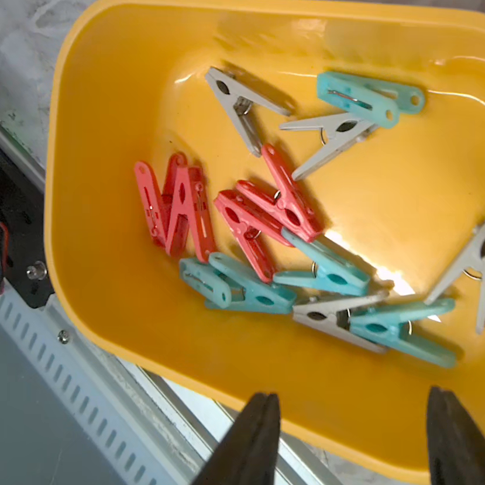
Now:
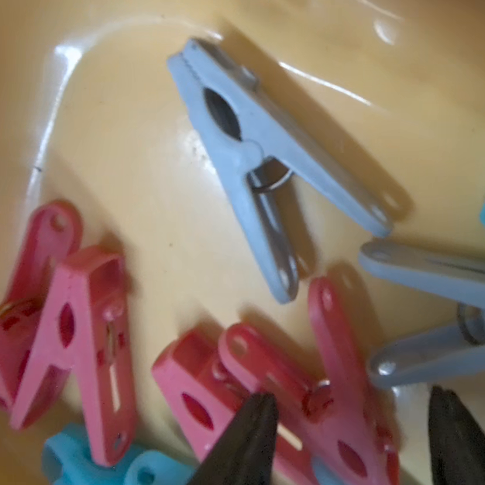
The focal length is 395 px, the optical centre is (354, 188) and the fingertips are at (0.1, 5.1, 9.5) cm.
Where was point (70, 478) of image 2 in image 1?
[188, 268]
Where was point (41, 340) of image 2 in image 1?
[174, 203]
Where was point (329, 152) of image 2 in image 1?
[263, 93]
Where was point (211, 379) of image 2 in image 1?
[237, 201]
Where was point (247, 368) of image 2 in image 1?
[250, 192]
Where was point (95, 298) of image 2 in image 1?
[191, 179]
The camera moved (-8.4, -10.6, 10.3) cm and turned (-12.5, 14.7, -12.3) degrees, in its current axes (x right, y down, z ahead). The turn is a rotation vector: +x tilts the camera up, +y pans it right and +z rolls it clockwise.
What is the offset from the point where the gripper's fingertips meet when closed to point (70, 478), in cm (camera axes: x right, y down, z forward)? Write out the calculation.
Same point in image 1: (188, 268)
Lens distortion: small
Corrected for the turn = (188, 268) rotated by (12.5, -14.7, 12.3) degrees = (48, 132)
Disparity in y = 132 − 478 = -346 px
Pixels from centre = 132 − 188 = -56 px
Depth = (focal length × move down − pixels from centre × move ahead) / disparity = (395 × (-10.6) − (-56) × 10.3) / (-346) = (-4187 − (-576.8)) / (-346) = -3610.2 / (-346) = 10.4 cm
Right of the camera ≈ -7.5 cm
Down from the camera ≈ 7.2 cm
Offset = (right, down, depth) − fingertips = (-7.5, 7.2, 10.4) − (0.1, 5.1, 9.5) = (-7.6, 2.1, 0.9) cm
Between the fingers? no
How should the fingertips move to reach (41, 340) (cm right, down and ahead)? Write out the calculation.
Same point in image 1: (174, 203)
Lens distortion: small
Corrected for the turn = (174, 203) rotated by (12.5, -14.7, 12.3) degrees = (36, 51)
Disparity in y = 51 − 340 = -289 px
Pixels from centre = 51 − 188 = -137 px
Depth = (focal length × move down − pixels from centre × move ahead) / disparity = (395 × (-10.6) − (-137) × 10.3) / (-289) = (-4187 − (-1411.1)) / (-289) = -2775.9 / (-289) = 9.6 cm
Right of the camera ≈ -7.7 cm
Down from the camera ≈ 3.5 cm
Offset = (right, down, depth) − fingertips = (-7.7, 3.5, 9.6) − (0.1, 5.1, 9.5) = (-7.8, -1.6, 0.1) cm
Between the fingers? no
